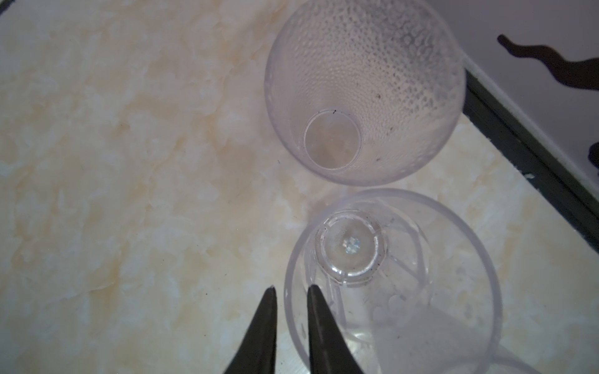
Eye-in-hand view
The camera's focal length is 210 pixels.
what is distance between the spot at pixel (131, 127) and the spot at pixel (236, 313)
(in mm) 182
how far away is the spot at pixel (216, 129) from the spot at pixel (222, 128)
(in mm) 6
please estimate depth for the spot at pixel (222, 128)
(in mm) 187
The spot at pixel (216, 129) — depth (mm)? 187
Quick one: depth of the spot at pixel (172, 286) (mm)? 181
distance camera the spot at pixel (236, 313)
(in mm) 176
